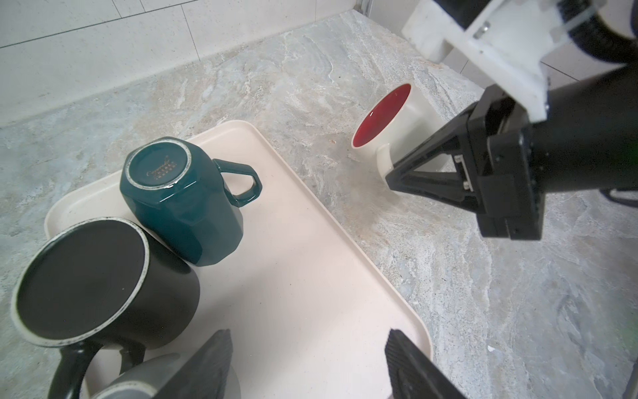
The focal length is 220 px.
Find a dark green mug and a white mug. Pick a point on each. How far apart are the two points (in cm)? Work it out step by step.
Dark green mug: at (180, 200), depth ≈ 16.2 cm
White mug: at (402, 121), depth ≈ 20.9 cm
Difference in the image plane ≈ 19.4 cm
Depth difference = 20.9 - 16.2 = 4.7 cm
Straight-line distance = √(difference in the image plane² + depth difference²) = √(19.4² + 4.7²) = 20.0 cm
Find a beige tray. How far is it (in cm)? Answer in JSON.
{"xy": [309, 306], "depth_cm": 23.0}
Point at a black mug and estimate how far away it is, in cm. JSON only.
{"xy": [105, 290], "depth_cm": 14.1}
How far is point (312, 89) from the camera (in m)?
0.405
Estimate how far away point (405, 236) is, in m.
0.277
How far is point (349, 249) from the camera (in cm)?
26.3
